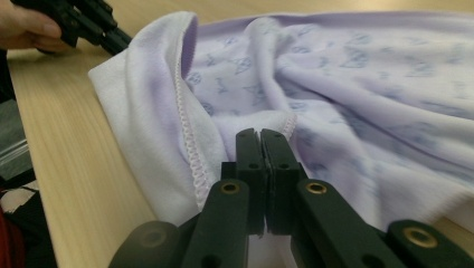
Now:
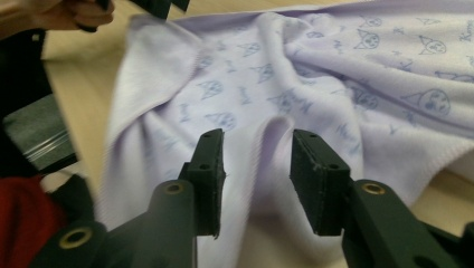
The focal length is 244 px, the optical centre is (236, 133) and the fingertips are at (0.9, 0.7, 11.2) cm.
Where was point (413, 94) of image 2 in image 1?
[401, 126]
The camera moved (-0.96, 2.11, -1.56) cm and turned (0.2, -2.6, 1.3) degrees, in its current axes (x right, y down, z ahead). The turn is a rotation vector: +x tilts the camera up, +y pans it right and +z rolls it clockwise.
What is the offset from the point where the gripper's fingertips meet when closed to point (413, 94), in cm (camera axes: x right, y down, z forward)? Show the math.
Match in image 1: (401, 126)
Lens distortion: small
With the camera's turn undone = (401, 126) rotated by (-0.2, 2.6, -1.3) degrees = (417, 123)
Parallax in y = 123 − 94 = 29 px
Pixels from centre = 123 − 133 = -10 px
Depth = (focal length × move down − pixels from centre × move ahead) / parallax = (244 × 2.11 − (-10) × (-1.56)) / 29 = (514.84 − 15.6) / 29 = 499.24 / 29 = 17.2 cm
Right of the camera = (x − centre x) × depth / focal length = (413 − 236) × 17.2 / 244 = 12.5 cm
Down from the camera = (y − centre y) × depth / focal length = (94 − 133) × 17.2 / 244 = -2.7 cm
From the fingertips = (right, down, depth) − fingertips = (12.5, -2.7, 17.2) − (0.9, 0.7, 11.2) = (11.6, -3.4, 6.0) cm
Between the fingers? no
